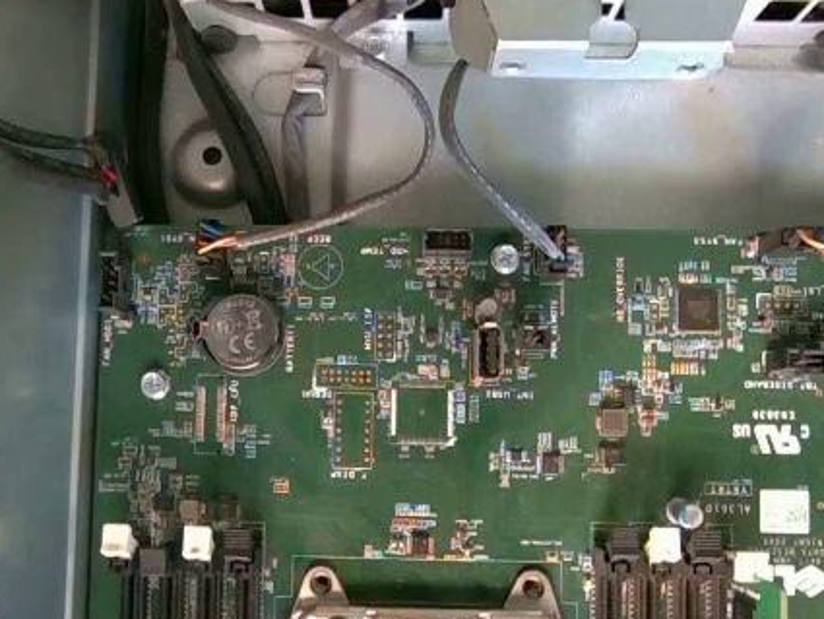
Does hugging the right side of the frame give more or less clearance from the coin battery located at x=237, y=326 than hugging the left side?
More
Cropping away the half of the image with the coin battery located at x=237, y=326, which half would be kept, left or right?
Right
